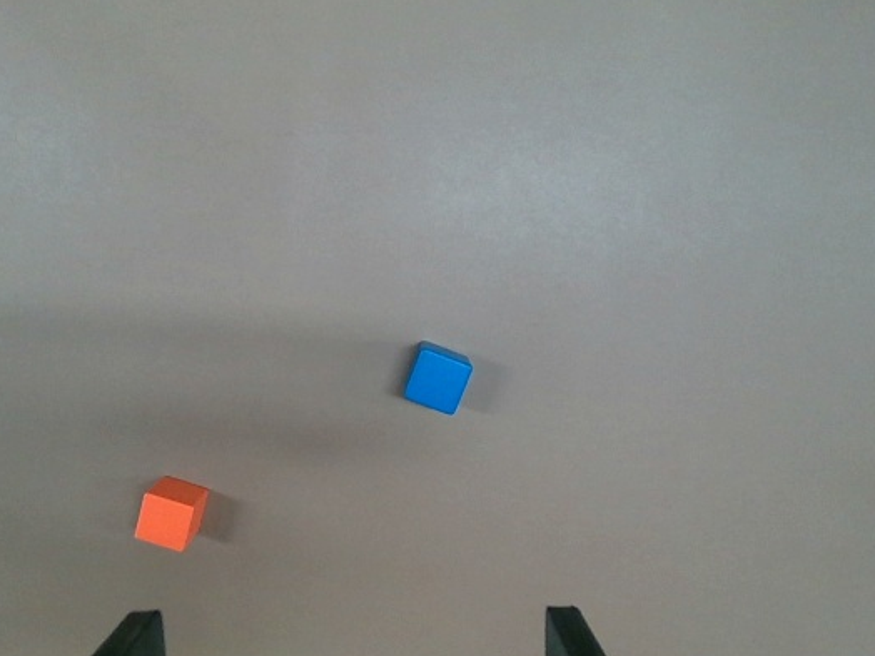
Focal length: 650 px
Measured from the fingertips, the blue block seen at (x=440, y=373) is 427 millimeters away.
